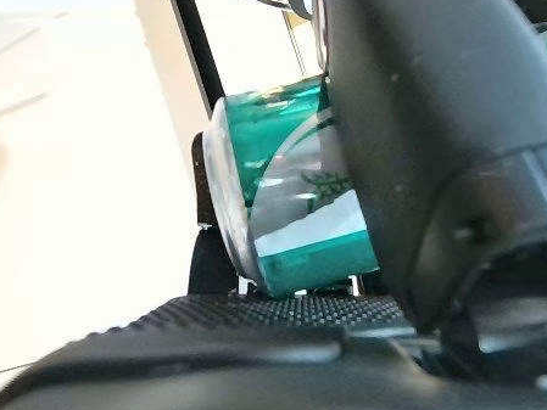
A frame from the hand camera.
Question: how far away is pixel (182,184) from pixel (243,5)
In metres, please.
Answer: It's about 0.169 metres.

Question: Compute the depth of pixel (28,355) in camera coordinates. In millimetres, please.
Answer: 391 millimetres, roughly.

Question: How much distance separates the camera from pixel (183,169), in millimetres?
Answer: The depth is 352 millimetres.

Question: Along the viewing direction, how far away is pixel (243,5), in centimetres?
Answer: About 32.4 centimetres from the camera.

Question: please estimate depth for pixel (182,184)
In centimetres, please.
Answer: Approximately 35.3 centimetres.

